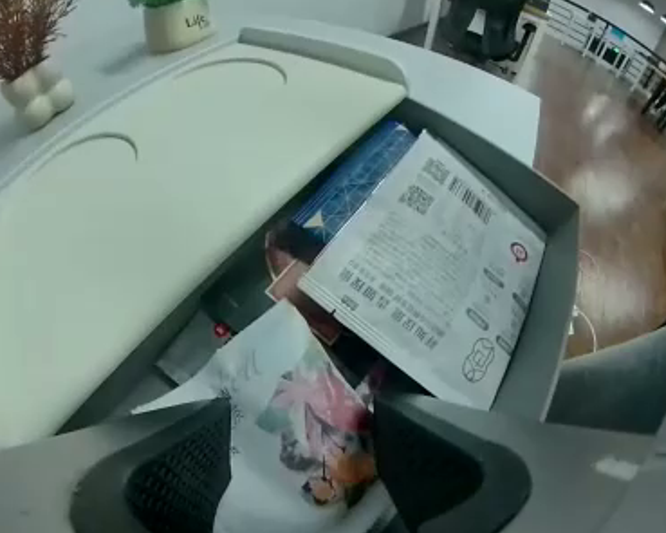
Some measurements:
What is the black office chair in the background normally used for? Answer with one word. Sitting
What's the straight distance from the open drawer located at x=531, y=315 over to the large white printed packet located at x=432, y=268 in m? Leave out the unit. 0.059
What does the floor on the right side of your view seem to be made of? Brown wood or wood-look flooring
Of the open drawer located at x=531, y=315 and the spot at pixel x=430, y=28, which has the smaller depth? open drawer located at x=531, y=315
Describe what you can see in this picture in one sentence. Your gripper is holding a white packet with a colourful floral print over an open grey drawer that contains another white printed packet and other items, with potted plants on the white surface above and a wooden floor in the background.
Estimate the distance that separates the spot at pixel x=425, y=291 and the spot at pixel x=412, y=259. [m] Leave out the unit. 0.015
